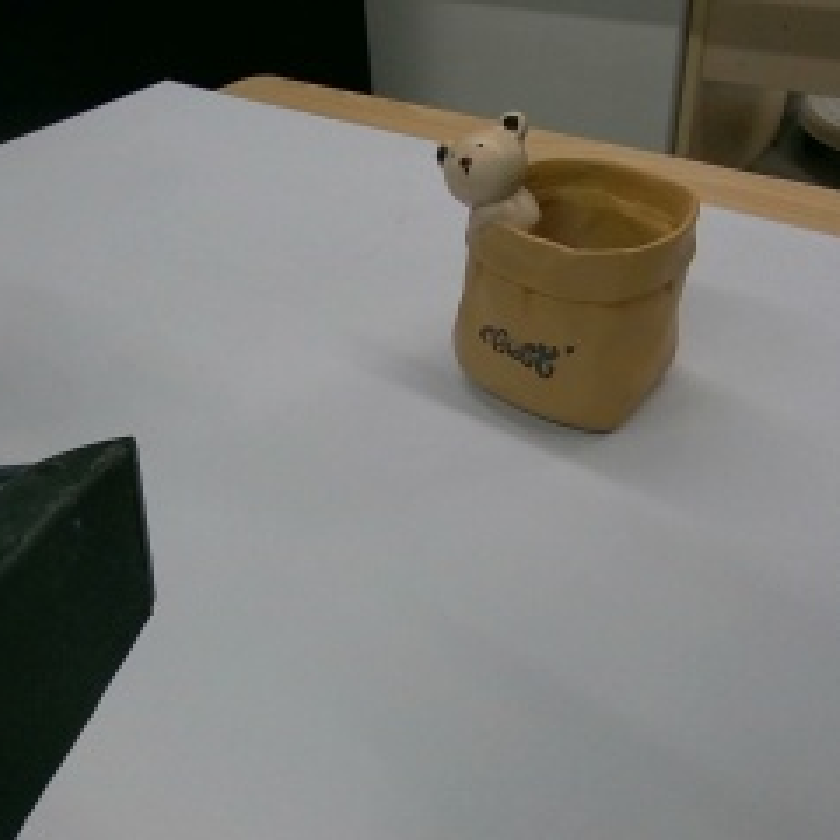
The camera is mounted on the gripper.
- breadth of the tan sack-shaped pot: 7.4cm
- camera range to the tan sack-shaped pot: 25.0cm
